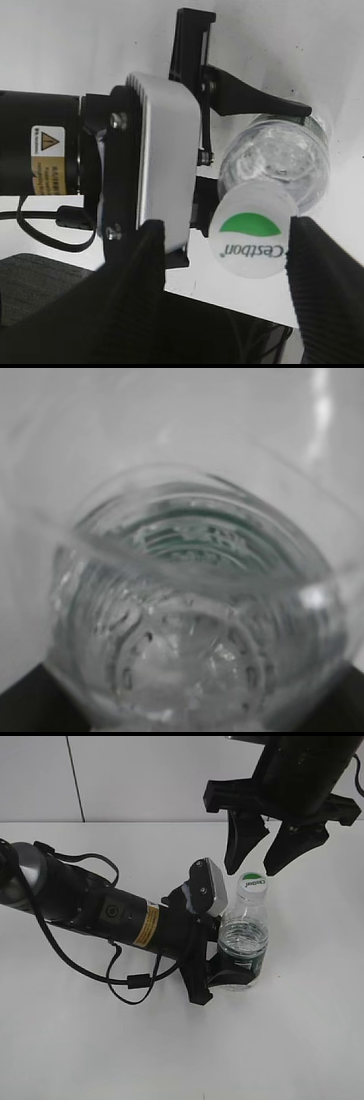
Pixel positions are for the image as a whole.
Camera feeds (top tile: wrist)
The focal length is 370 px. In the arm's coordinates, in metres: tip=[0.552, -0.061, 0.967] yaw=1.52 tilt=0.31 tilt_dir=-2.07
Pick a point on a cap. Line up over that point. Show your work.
Cap: pixel (250, 238)
Spot straight below the gripper: (235, 230)
Error right in the picture ≈ 0.005 m
Error up in the picture ≈ -0.002 m
Picture right, in the arm's axes = (cos(yaw), sin(yaw)) = (cos(1.52), sin(1.52)) = (0.051, 0.999)
Picture up, in the arm's axes = (-sin(yaw), cos(yaw)) = (-0.999, 0.051)
Move = error right × picture right + error up × picture up = 0.005 × (0.051, 0.999) + (-0.002) × (-0.999, 0.051) = (0.002, 0.005) m
Target = tip + move = (0.552, -0.061) + (0.002, 0.005) = (0.554, -0.056) m
Distance to move = √(0.002² + 0.005²) = 0.005 m
Lined up before the move (within 0.02 m)? 0.005 < 0.02, so yes
